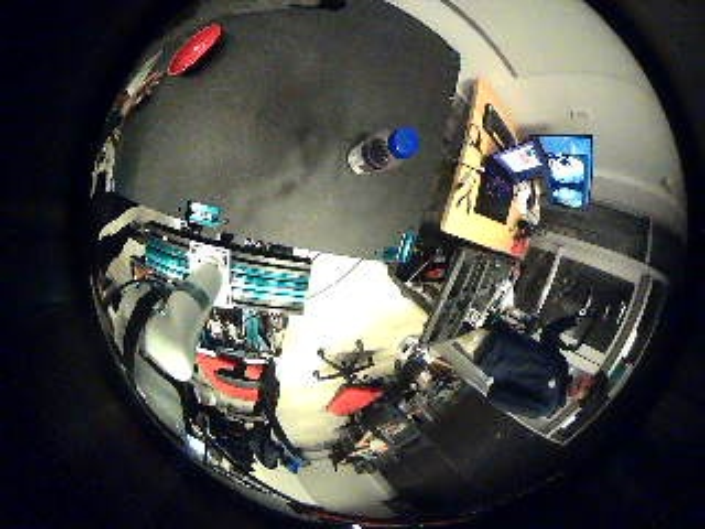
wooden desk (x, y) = (474,228)
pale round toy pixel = not in this picture
